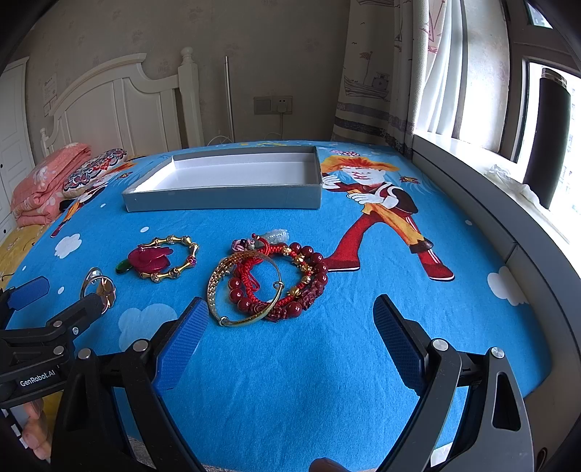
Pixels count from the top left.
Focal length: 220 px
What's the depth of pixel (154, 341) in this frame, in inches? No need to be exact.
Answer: Approximately 3 inches.
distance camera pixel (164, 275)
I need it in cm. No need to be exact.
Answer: Approximately 18 centimetres.
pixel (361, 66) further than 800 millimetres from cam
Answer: No.
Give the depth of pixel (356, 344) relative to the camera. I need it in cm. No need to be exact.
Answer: Approximately 14 centimetres.
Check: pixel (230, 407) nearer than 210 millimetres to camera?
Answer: Yes.
